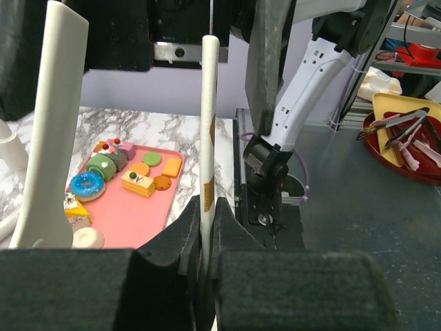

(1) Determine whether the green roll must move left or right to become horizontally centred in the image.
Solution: right
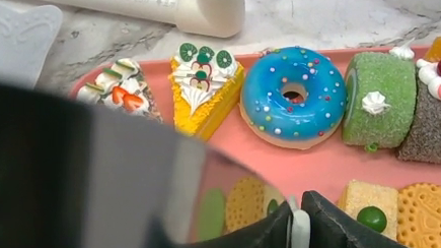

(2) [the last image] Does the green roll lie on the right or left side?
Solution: right
